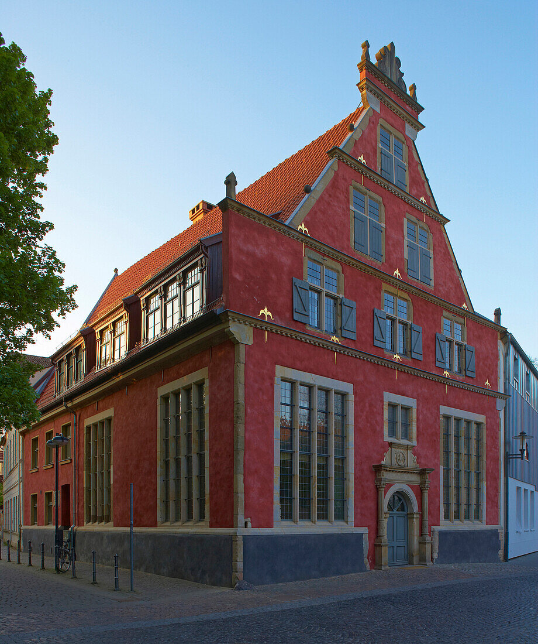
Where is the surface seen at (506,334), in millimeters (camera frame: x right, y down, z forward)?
(9793, 494, 27484)

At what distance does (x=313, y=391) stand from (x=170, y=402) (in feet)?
14.0

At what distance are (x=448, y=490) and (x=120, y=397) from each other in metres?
11.8

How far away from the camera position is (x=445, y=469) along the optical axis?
23.0m

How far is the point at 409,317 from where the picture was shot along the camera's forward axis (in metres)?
22.7

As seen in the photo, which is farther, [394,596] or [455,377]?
[455,377]

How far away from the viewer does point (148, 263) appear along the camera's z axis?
97.0ft

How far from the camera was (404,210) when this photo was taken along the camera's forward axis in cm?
2327

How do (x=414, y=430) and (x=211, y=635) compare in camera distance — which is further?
(x=414, y=430)

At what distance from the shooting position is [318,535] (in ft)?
56.5

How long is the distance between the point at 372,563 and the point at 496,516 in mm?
8263

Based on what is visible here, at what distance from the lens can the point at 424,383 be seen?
22.5 m

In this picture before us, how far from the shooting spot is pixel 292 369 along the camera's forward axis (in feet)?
57.5

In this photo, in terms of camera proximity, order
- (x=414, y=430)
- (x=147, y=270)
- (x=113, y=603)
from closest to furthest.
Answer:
(x=113, y=603), (x=414, y=430), (x=147, y=270)

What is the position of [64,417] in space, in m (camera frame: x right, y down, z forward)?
(-8.80, 4.09, 28.73)

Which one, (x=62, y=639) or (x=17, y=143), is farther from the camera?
(x=17, y=143)

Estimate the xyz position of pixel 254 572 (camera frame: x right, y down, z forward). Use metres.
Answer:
(-0.33, 5.79, 15.42)

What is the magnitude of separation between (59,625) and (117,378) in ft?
40.2

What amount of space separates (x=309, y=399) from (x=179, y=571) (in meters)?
5.60

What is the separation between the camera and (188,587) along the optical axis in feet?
52.1

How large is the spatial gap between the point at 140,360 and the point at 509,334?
1545 cm

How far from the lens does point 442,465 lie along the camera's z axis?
22703 millimetres

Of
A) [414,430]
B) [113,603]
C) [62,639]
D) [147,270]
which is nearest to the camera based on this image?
[62,639]
